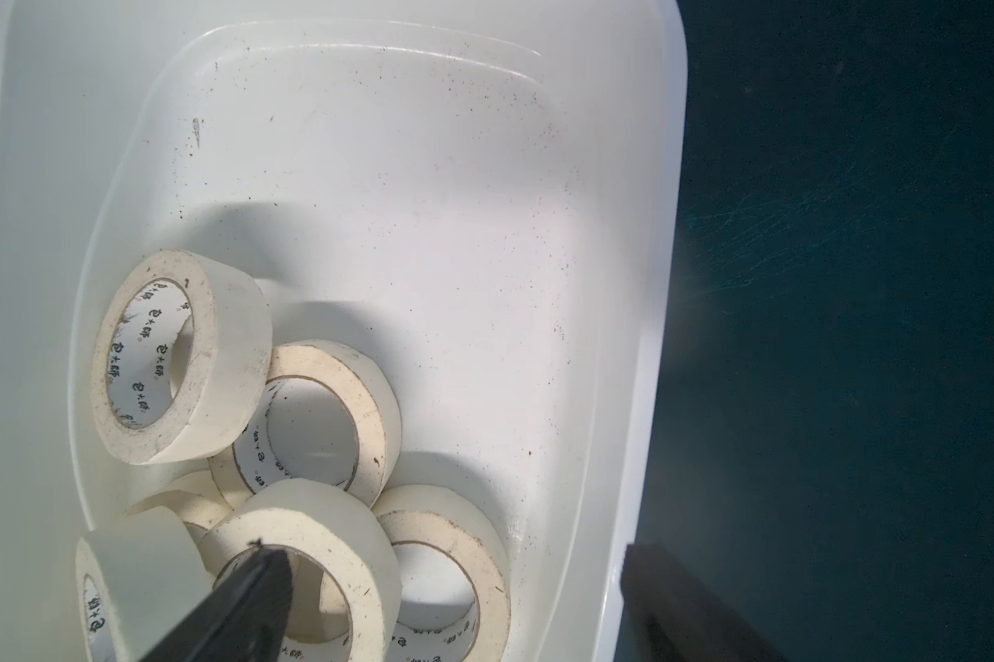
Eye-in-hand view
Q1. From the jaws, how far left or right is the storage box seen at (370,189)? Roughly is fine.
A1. left 5 centimetres

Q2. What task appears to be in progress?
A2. Picking up or placing tape rolls.

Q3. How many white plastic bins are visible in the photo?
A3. There is one white plastic bin visible.

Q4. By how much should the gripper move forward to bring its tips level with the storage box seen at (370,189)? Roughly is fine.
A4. 22 centimetres

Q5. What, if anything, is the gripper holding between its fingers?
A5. The gripper is not holding anything between its fingers.

